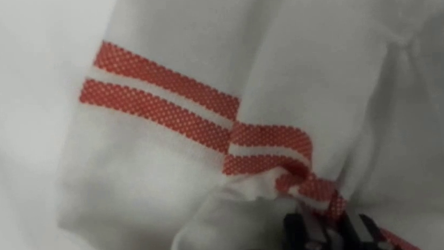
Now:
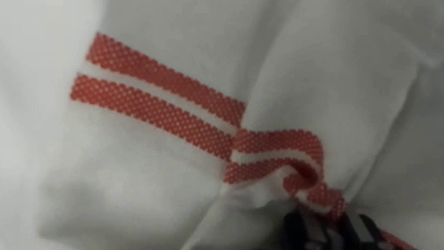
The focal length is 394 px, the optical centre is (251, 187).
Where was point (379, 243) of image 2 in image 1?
on the gripper
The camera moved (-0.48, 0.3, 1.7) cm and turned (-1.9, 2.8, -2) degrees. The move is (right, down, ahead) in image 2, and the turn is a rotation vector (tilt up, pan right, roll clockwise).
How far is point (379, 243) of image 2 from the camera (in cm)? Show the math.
In image 1: it moves with the camera, so can't triangulate
Estimated depth: about 13.3 cm
